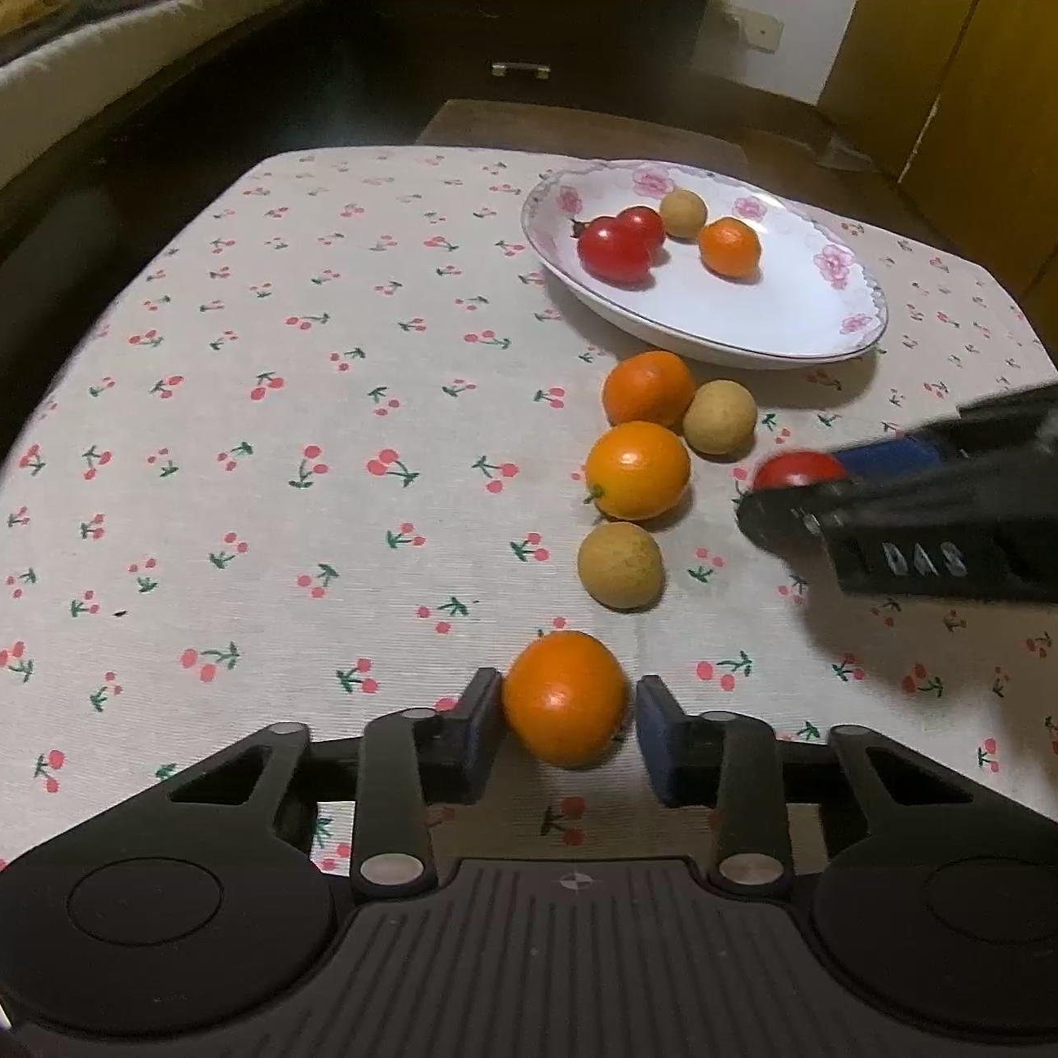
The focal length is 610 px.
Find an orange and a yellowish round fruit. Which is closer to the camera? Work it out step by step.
Orange: pixel (566, 688), depth ≈ 14.0 cm
Yellowish round fruit: pixel (619, 562), depth ≈ 18.1 cm
Comparison: 14.0 < 18.1
Answer: orange
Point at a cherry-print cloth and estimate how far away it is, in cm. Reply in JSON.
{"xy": [298, 486], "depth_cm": 19.7}
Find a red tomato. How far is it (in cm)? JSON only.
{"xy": [791, 467], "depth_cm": 19.8}
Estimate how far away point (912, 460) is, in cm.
18.5
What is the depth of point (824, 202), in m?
1.03
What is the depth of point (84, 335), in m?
0.23
